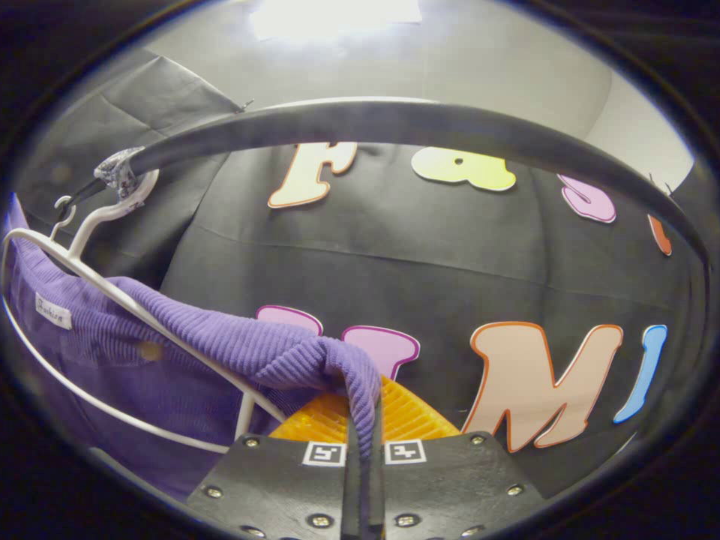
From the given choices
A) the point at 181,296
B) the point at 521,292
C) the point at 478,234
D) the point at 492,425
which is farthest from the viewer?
the point at 181,296

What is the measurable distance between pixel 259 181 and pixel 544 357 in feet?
2.568

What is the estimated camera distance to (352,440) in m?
0.072

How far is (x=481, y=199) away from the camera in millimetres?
418

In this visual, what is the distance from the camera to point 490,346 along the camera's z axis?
0.287 metres

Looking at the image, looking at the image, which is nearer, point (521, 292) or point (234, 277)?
point (521, 292)

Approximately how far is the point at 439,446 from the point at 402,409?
0.037 metres

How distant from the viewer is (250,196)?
0.569 meters

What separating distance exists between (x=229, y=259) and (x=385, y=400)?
0.514m

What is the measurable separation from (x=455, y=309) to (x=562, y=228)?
12.51 inches

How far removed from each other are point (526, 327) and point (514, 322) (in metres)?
0.023

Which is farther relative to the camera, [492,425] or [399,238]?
[399,238]

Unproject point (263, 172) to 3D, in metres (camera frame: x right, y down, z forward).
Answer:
(-0.281, -0.322, 0.604)

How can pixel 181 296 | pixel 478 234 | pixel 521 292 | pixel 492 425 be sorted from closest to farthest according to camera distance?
pixel 492 425 < pixel 521 292 < pixel 478 234 < pixel 181 296

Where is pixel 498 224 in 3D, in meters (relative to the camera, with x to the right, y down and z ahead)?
(0.259, -0.098, 0.388)

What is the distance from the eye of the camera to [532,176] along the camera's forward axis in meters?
0.419

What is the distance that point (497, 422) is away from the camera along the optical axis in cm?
24.7

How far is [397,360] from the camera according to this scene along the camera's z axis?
33.9 centimetres

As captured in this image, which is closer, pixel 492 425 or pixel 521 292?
pixel 492 425

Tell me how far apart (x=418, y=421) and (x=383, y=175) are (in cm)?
51.8

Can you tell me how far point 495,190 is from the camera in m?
0.420

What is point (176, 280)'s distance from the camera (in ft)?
1.571

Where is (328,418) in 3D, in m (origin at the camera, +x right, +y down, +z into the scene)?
(-0.015, 0.077, 0.090)
